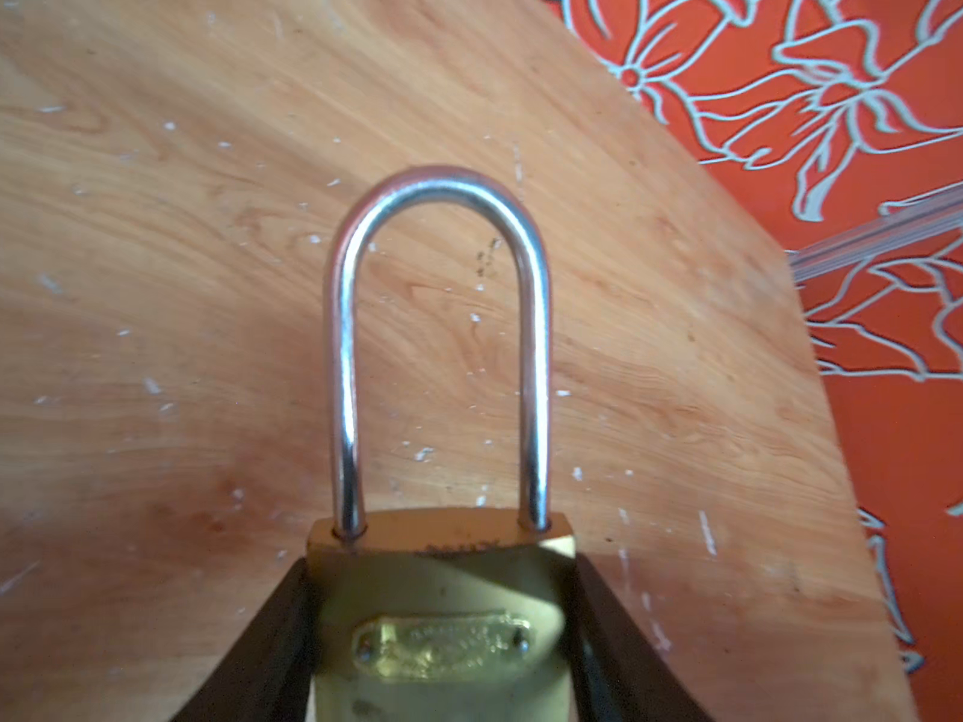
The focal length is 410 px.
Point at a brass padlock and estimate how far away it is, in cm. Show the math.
Location: (442, 588)
Edge pixels: (332, 444), (548, 444)
Size in the image = 548 - 332 = 216 px
Physical size ~ 4.4 cm
Distance from the camera = focal length * physical size / size in the image = 410 * 4.4 / 216 = 8.4 cm
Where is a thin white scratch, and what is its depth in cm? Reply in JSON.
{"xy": [8, 585], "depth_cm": 10.1}
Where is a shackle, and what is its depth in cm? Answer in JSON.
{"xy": [446, 184], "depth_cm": 7.7}
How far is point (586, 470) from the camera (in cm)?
23.5
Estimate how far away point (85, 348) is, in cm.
12.2
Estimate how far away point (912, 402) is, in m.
0.536
